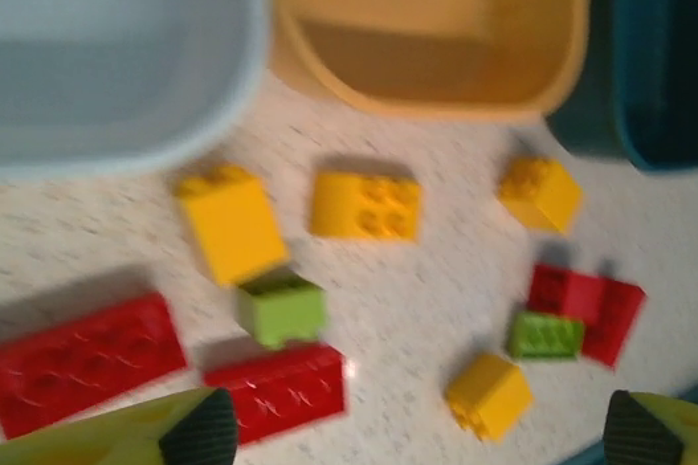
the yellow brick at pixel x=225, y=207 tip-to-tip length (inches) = 1.8
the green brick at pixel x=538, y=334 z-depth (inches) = 13.7
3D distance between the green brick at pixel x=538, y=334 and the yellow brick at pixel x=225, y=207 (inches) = 9.0
